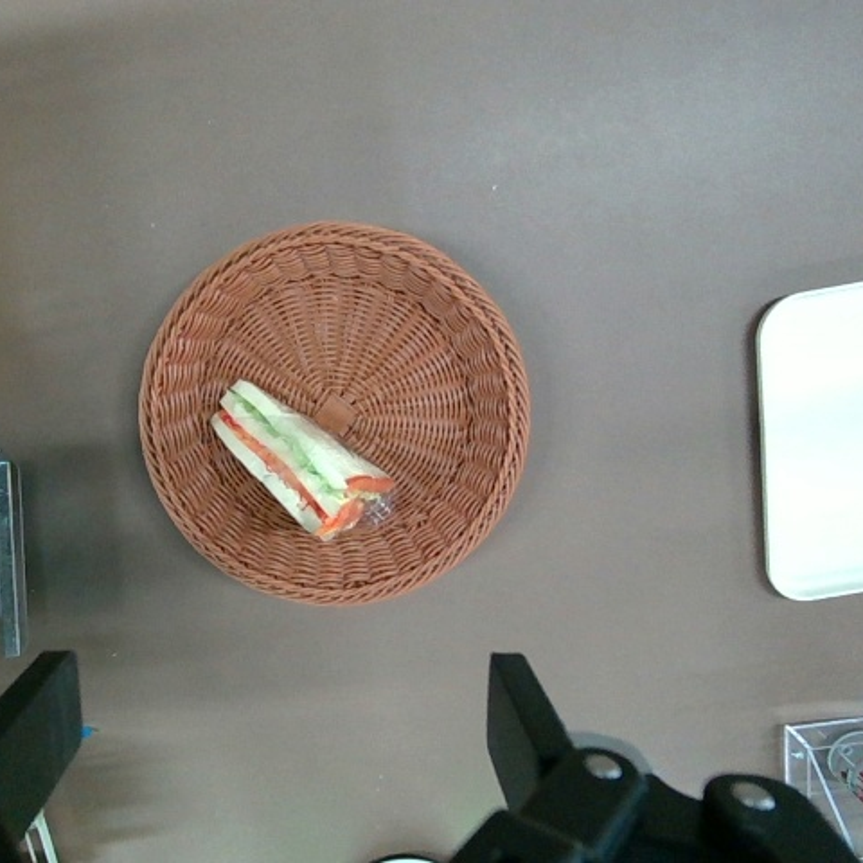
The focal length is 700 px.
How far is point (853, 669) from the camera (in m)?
0.62
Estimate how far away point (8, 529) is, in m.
0.51
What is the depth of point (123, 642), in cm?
62.9
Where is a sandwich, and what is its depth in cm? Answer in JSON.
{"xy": [302, 464], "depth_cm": 48.4}
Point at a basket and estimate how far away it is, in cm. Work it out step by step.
Pixel: (435, 351)
Edges: (139, 413), (529, 413)
Size in pixels = 529 - 139 = 390 px
True size ≈ 29.2 cm
Distance from the camera = focal length * true size / size in pixels = 700 * 29.2 / 390 = 52.4 cm
